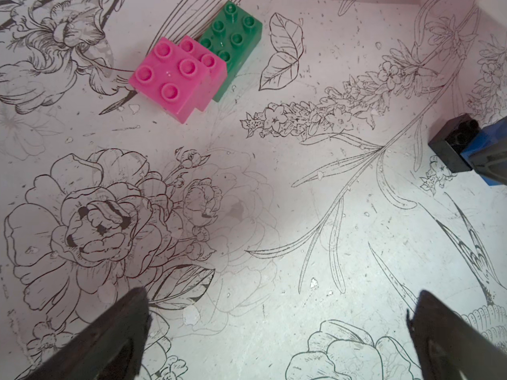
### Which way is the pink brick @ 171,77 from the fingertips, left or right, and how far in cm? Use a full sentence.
The sideways correction needed to align the end effector with the pink brick @ 171,77 is 6.1 cm left.

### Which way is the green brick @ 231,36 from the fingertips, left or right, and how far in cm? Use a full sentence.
The sideways correction needed to align the end effector with the green brick @ 231,36 is 3.6 cm left.

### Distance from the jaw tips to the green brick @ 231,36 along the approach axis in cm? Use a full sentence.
The approach depth from the fingertips to the green brick @ 231,36 is about 14.7 cm.

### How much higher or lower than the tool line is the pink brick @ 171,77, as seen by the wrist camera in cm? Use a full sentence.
On the wrist cam picture, the pink brick @ 171,77 is away from where the fingers aim, vertically, by 5.6 cm up.

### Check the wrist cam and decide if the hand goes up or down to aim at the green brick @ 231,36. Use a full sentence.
To face the green brick @ 231,36 head-on, the arm should shift in its camera frame up.

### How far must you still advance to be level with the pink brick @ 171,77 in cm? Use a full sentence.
The along-axis distance from the fingertips to the pink brick @ 171,77 works out to 8.7 cm.

